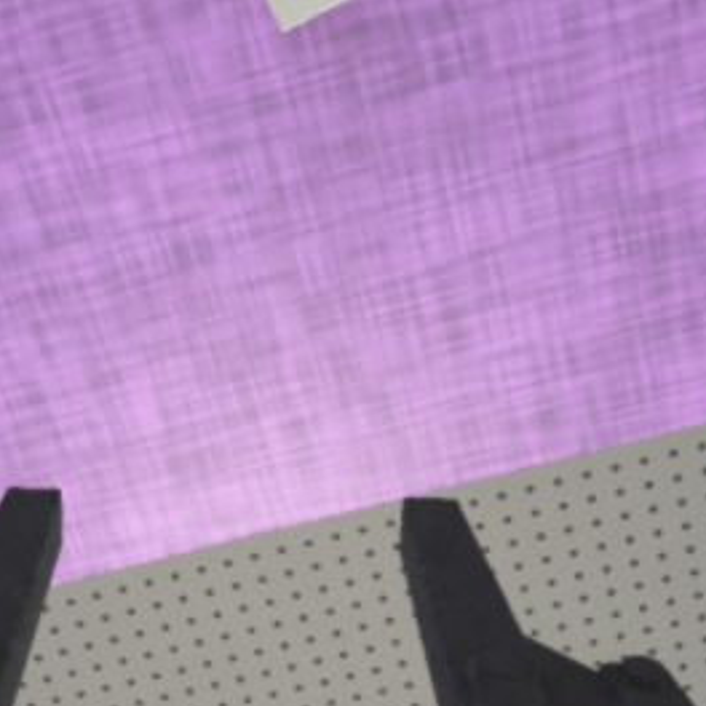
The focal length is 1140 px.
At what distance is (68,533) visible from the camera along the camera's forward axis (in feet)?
1.382

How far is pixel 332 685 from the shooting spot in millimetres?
1410

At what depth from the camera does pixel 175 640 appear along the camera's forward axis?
1.367 meters

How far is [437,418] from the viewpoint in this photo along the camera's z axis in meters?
0.416

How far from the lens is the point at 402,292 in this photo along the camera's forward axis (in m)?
0.396

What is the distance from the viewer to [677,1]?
366mm
